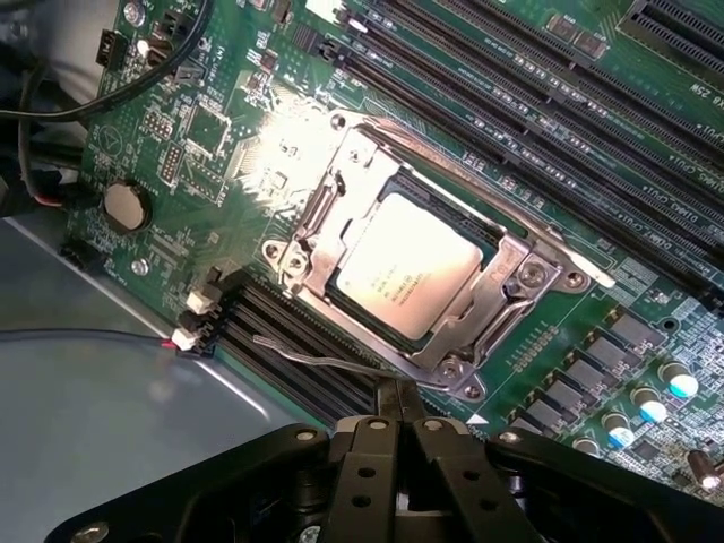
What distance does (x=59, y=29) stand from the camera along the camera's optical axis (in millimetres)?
192

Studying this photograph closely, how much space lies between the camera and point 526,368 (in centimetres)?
15.9

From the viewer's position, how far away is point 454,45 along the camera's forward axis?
0.433 feet

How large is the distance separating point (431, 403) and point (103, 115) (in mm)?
178

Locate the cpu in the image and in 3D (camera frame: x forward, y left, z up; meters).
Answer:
[407, 266], at (0.153, -0.016, 0.004)

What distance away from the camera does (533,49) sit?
0.412 ft

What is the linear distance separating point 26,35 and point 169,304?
13.5cm

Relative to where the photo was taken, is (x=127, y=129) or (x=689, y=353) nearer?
(x=689, y=353)

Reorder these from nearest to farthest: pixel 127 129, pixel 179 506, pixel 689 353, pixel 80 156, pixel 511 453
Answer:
pixel 179 506
pixel 511 453
pixel 689 353
pixel 127 129
pixel 80 156

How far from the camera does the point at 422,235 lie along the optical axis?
0.148 metres

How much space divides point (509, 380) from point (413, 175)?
0.082 meters

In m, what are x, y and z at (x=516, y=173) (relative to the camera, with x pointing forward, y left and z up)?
(0.135, -0.047, 0.031)

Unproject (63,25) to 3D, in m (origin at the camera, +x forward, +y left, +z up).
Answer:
(0.191, 0.129, 0.109)

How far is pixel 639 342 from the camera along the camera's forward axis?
138 mm

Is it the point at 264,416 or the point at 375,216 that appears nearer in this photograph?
the point at 375,216

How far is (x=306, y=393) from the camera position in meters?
0.191

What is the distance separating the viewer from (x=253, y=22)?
15.0cm

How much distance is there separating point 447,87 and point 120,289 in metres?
0.169
